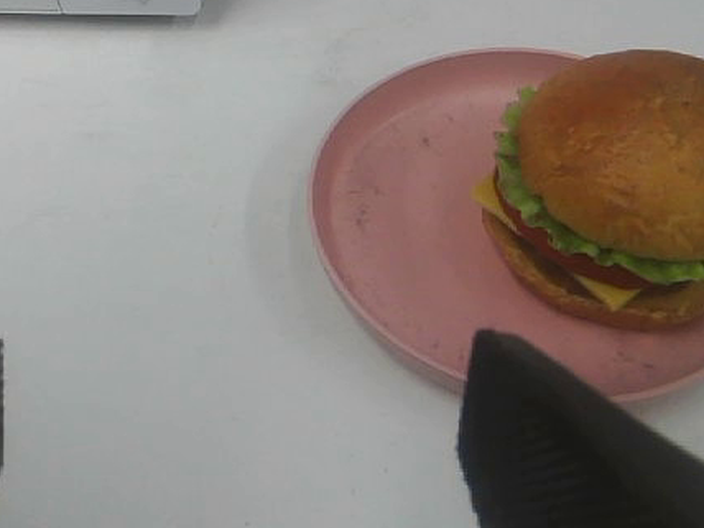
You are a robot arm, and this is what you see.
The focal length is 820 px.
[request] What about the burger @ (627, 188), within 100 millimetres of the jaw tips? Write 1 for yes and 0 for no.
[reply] 0
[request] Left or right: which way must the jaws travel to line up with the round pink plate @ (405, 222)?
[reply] Right
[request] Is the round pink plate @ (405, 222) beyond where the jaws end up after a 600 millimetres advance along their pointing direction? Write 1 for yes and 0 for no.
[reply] 0
